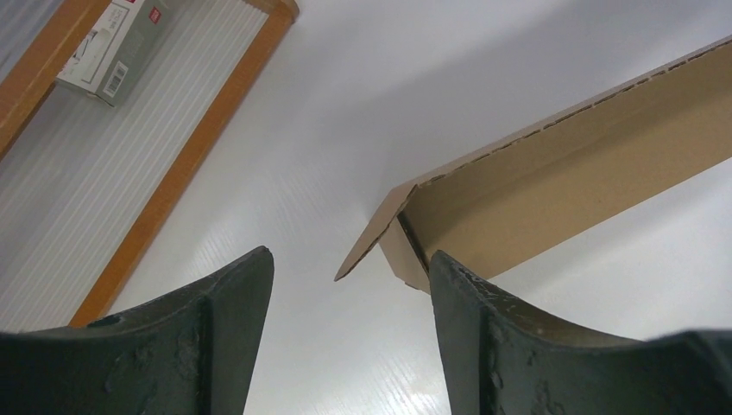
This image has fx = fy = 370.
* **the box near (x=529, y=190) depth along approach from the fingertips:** 6 cm
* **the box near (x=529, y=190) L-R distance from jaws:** right: 10 cm
